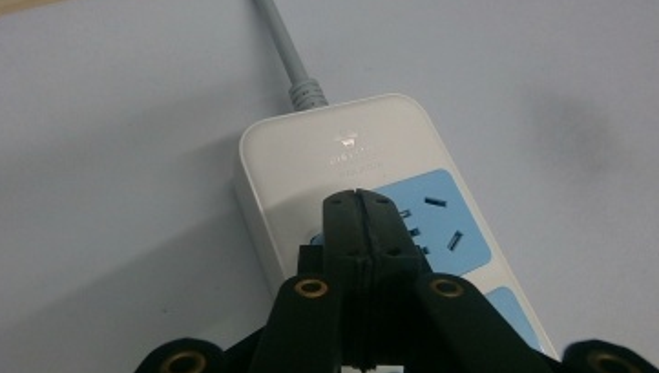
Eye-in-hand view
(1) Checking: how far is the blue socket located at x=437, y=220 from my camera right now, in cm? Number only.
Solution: 12.5
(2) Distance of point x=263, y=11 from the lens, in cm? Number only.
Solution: 17.6
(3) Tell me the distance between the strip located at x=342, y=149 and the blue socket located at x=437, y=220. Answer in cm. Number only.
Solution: 3.7
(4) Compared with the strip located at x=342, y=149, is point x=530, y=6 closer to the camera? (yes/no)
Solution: no
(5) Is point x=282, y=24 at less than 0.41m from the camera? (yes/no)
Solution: yes
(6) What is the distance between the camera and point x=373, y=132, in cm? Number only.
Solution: 13.3
